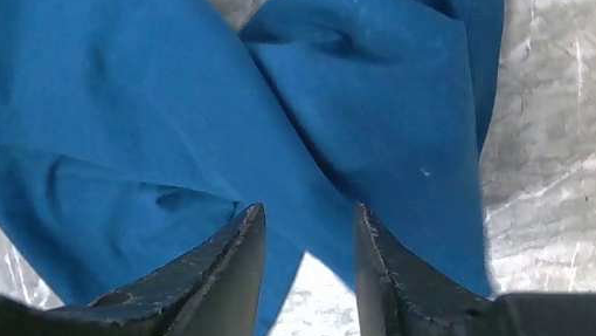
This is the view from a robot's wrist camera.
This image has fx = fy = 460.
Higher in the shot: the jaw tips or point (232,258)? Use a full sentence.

In the shot, the jaw tips appear higher than point (232,258).

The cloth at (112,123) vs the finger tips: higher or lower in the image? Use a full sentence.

In the image, the cloth at (112,123) appears higher than the finger tips.

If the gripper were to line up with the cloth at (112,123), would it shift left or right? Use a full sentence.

With the gripper as reference, the cloth sits to the left.

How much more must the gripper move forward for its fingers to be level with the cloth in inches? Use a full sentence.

The remaining forward travel before the fingers are even with the cloth is 4.7in.

